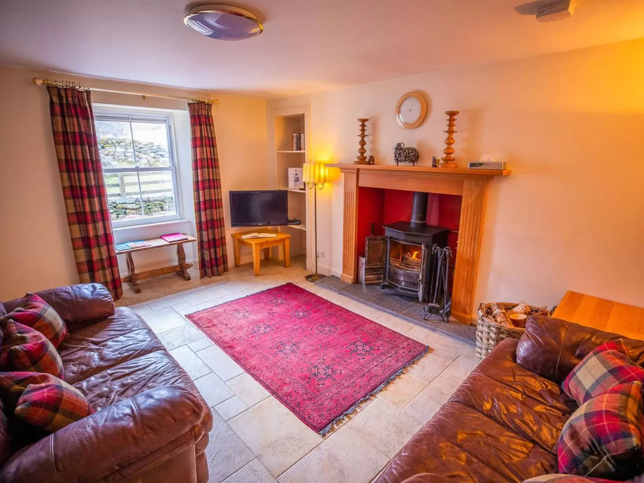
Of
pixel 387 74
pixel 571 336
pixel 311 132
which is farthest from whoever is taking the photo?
pixel 311 132

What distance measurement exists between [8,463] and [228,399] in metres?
1.26

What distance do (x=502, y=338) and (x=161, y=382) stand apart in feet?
7.34

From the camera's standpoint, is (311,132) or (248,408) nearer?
(248,408)

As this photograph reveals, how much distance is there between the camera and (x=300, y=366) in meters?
2.57

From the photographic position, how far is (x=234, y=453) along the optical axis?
1825mm

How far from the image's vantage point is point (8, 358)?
1.51 metres

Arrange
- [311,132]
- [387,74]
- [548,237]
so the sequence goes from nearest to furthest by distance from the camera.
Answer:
[548,237]
[387,74]
[311,132]

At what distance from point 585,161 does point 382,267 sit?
2.16 metres

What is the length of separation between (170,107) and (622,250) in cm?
451

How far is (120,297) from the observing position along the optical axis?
3788mm

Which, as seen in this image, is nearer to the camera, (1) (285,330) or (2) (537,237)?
(2) (537,237)

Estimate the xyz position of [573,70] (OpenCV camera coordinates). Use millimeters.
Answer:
(1758, -1196, 2274)

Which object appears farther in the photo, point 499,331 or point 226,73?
point 226,73

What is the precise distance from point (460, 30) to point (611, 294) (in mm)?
2105

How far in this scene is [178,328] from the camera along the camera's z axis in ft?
10.4

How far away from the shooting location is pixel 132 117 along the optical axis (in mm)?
4012

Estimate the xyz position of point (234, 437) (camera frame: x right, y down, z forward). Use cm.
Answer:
(-51, 114, 193)

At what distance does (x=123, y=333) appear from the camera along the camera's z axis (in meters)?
2.23

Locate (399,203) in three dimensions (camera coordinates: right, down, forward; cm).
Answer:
(92, -46, 390)

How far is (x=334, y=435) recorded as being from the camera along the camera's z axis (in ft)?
6.36

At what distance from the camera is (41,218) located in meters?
3.32

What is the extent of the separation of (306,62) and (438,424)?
263cm
